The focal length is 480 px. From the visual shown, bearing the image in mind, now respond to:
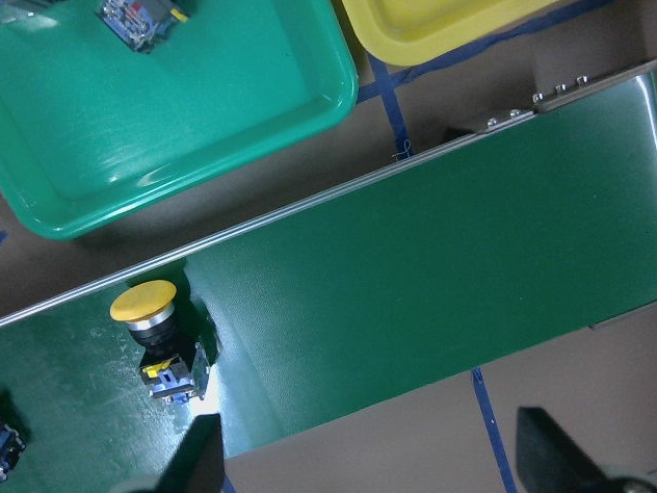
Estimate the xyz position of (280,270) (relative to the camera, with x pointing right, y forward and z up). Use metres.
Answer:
(-0.030, 0.305, -0.015)

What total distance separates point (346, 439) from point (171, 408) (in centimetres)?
16.9

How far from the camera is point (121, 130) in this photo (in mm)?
342

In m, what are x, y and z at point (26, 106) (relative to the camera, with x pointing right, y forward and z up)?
(-0.209, 0.333, 0.097)

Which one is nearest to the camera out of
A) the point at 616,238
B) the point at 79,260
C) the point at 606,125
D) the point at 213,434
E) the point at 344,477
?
the point at 213,434

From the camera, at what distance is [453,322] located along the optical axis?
1.050 feet

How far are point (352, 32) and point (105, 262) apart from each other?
248 mm

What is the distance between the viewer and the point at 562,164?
293 millimetres

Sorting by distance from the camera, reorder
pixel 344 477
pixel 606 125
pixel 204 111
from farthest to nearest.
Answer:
pixel 344 477, pixel 204 111, pixel 606 125

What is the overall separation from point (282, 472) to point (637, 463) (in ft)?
1.102

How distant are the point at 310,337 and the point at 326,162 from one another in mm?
128

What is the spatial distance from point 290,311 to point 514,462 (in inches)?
11.16

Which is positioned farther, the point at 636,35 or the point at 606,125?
the point at 636,35

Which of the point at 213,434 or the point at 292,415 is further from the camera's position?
the point at 292,415

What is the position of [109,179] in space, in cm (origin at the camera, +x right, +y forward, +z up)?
(-15.9, 35.1, 4.9)

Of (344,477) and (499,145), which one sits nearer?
(499,145)

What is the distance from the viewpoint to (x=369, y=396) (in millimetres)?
333

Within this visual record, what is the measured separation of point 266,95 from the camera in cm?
34.0

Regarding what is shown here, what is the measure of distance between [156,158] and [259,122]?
7.9cm

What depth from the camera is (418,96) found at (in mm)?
346

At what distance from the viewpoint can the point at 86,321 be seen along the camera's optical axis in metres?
0.307

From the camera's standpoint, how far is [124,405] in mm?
325

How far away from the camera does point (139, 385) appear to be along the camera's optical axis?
0.321 metres
